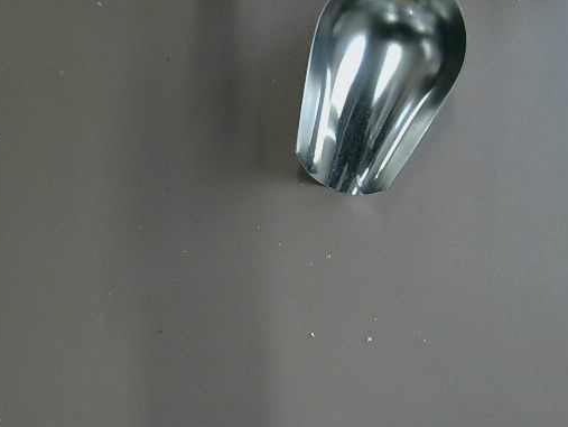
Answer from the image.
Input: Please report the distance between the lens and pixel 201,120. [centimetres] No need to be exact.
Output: Approximately 37 cm
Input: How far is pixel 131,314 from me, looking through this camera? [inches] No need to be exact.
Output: Approximately 15 in
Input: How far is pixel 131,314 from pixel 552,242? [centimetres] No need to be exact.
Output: Approximately 30 cm
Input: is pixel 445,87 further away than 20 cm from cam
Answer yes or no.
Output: Yes
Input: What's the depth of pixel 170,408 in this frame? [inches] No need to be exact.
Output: Approximately 14 in
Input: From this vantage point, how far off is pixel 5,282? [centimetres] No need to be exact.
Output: Approximately 38 cm
